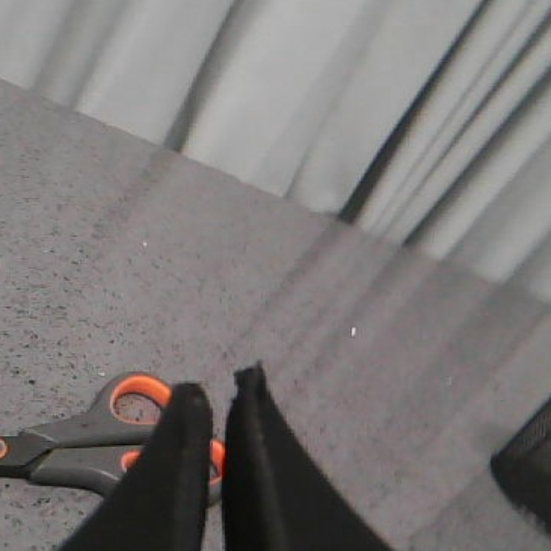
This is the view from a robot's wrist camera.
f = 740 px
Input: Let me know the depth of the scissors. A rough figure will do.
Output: 313 mm
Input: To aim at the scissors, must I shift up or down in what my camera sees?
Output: down
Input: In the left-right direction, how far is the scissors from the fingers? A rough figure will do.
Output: left 54 mm
